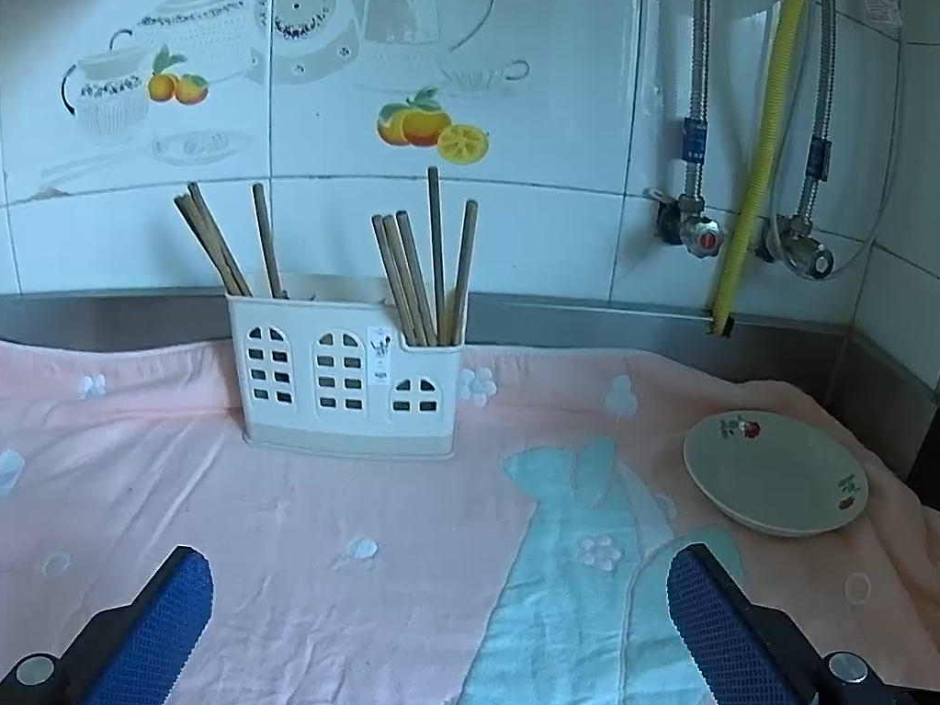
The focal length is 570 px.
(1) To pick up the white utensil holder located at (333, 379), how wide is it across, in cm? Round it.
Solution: That'd be about 19 cm.
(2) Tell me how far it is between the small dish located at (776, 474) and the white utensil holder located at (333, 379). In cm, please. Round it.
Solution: That's roughly 41 cm.
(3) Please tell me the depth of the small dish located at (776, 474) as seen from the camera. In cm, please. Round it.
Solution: The camera is 46 cm from the small dish located at (776, 474).
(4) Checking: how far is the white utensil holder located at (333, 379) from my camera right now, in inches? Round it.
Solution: Close to 18 in.
